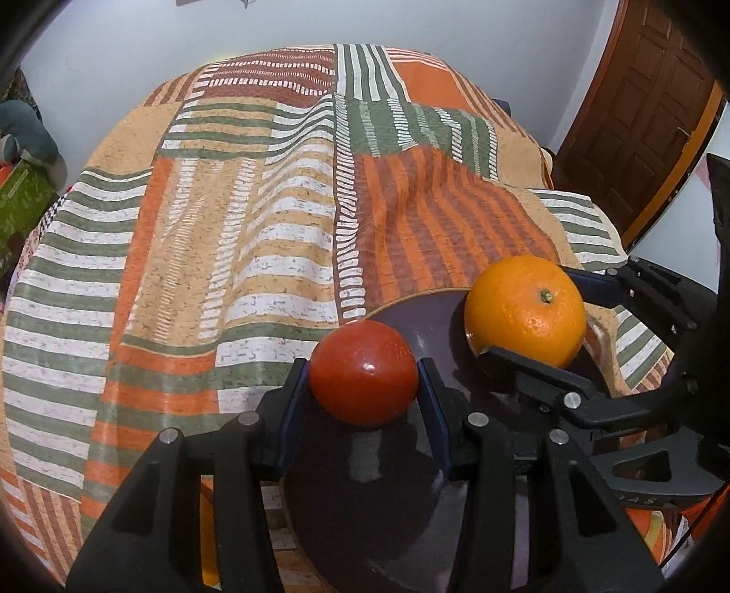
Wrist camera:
### Quick one: depth of the dark plate?
(A) 0.06m (B) 0.11m
B

### Let's figure out how wide the red fruit is.
(A) 0.01m (B) 0.04m (C) 0.02m
B

### How far away from the viewer does the red fruit sit?
(A) 0.19m (B) 0.09m (C) 0.05m
B

